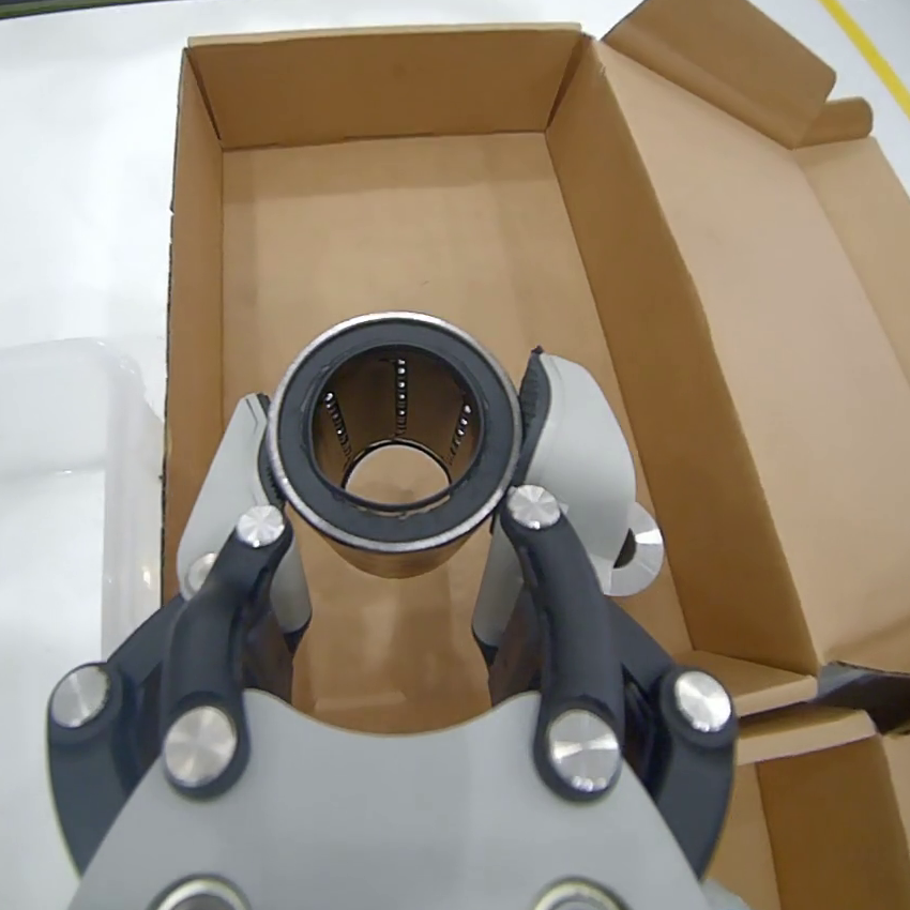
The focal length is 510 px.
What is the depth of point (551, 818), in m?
0.05
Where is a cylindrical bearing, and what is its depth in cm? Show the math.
Pixel: (301, 452)
Endpoints: (393, 312), (393, 555)
Size in pixels = 555 - 312 = 243 px
Real size ≈ 5.1 cm
Depth = focal length × real size / size in pixels = 510 × 5.1 / 243 = 10.7 cm
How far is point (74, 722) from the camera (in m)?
0.07
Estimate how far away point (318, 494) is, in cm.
10.1
